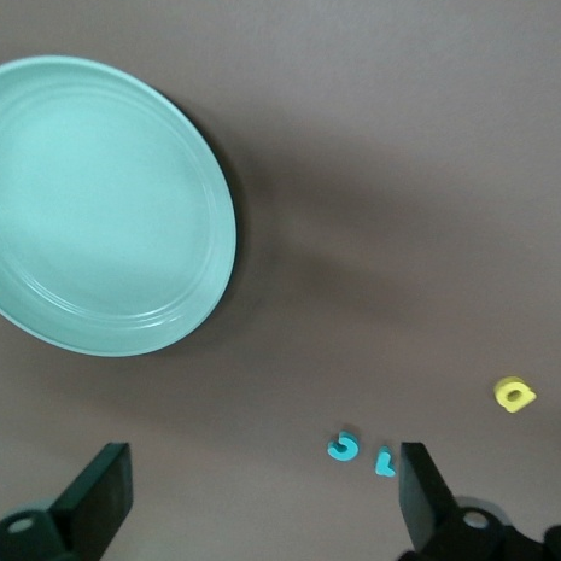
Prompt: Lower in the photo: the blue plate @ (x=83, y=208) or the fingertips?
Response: the fingertips

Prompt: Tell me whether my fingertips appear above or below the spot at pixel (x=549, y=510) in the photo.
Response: above

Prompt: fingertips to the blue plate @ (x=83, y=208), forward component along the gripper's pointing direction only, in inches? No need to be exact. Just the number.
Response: 6

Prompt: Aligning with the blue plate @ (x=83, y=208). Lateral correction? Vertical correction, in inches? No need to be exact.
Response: 5 left, 4 up

